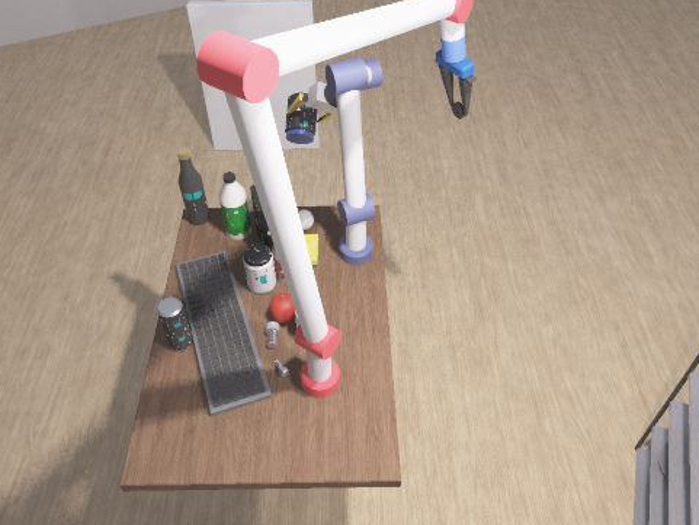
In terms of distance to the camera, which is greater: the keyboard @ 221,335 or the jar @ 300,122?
The jar

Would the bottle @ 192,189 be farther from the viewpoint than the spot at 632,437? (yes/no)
No

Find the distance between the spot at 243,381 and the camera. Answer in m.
Roughly 1.38 meters

